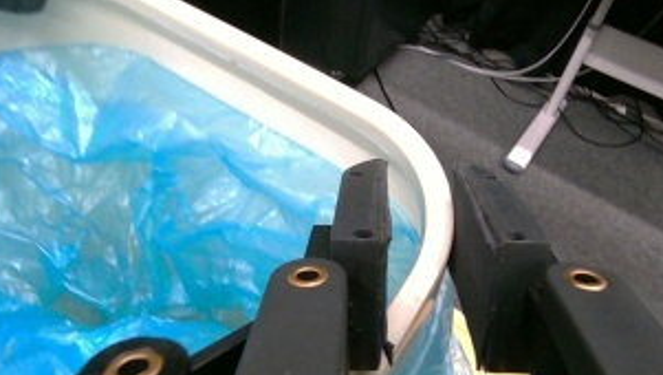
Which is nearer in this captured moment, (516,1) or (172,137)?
(172,137)

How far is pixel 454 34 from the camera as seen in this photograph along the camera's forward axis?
201.1 cm

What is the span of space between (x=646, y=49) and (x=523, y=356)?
1.697 meters

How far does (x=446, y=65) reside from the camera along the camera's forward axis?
1.885 metres

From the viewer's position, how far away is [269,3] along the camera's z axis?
4.683 ft

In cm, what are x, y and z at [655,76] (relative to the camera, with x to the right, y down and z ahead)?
(104.1, -35.7, 142.6)

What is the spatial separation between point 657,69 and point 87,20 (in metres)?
1.701

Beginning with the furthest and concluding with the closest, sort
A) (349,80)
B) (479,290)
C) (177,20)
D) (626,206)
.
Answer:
(349,80) > (626,206) > (177,20) > (479,290)

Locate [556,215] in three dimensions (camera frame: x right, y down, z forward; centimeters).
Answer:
(67.6, 8.3, 138.2)

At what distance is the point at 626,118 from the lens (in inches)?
68.27

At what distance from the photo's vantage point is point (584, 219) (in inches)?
54.20

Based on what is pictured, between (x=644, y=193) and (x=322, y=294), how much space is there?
1.743 meters

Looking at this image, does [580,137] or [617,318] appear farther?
[580,137]

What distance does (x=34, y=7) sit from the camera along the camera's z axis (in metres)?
0.162

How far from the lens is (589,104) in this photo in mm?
1782

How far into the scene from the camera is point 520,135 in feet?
5.333

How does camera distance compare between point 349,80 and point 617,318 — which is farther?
point 349,80

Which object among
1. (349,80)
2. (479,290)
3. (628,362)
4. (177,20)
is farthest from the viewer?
(349,80)

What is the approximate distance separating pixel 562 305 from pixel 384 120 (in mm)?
83

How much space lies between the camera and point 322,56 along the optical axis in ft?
5.470

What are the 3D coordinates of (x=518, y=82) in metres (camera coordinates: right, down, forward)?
(0.750, -0.419, 1.836)

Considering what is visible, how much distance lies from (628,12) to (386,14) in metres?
0.843

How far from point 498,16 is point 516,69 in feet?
0.733
